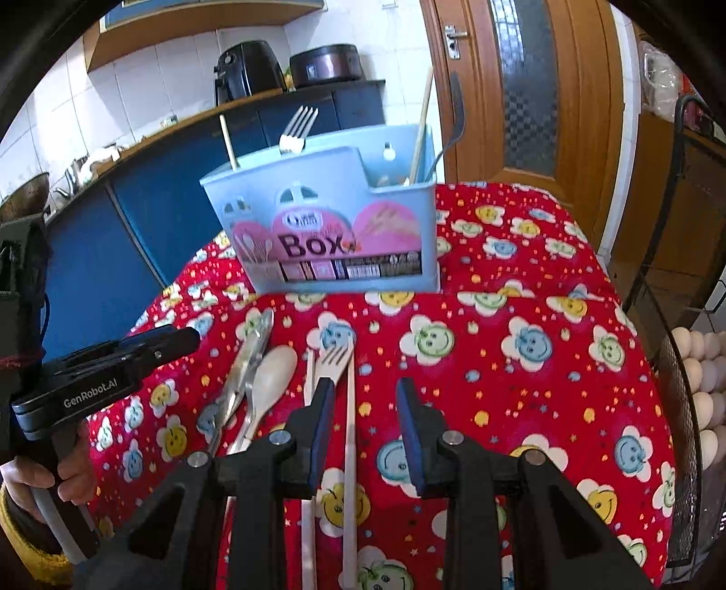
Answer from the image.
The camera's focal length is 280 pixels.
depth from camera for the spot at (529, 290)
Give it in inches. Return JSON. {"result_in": 8}
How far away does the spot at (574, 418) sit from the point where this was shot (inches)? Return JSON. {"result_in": 5}
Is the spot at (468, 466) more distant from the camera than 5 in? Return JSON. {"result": false}
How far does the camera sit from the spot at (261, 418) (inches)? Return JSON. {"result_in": 7}
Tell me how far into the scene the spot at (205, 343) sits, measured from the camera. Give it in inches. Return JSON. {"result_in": 9}
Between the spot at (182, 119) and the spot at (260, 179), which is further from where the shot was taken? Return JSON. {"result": "spot at (182, 119)"}
